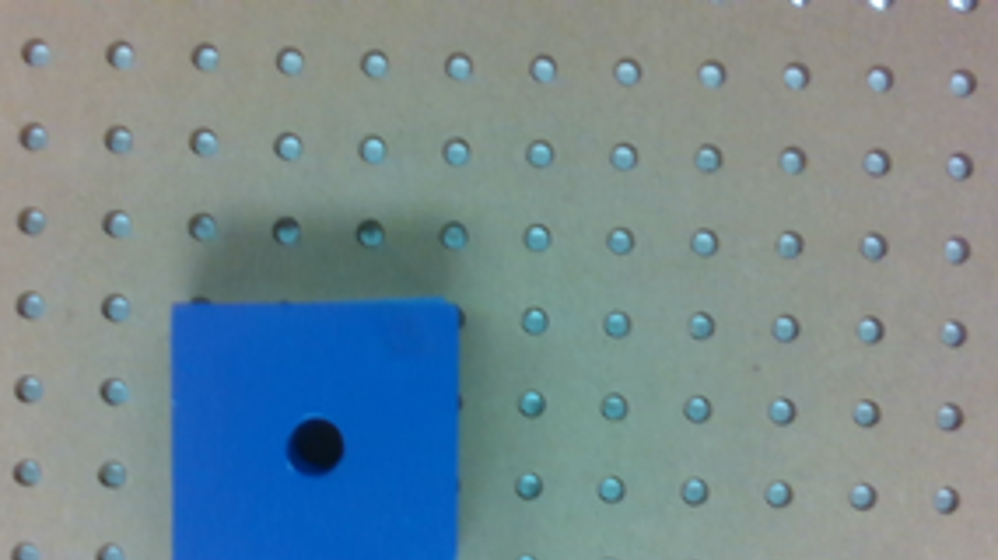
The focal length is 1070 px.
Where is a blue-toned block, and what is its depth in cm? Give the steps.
Pixel: (316, 411)
Edge pixels: (173, 442), (456, 442)
Size in pixels = 456 - 173 = 283 px
Real size: about 7.9 cm
Distance = focal length * real size / size in pixels = 1070 * 7.9 / 283 = 29.9 cm
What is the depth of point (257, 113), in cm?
32.6
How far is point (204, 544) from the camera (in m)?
0.299
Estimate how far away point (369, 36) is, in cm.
32.6
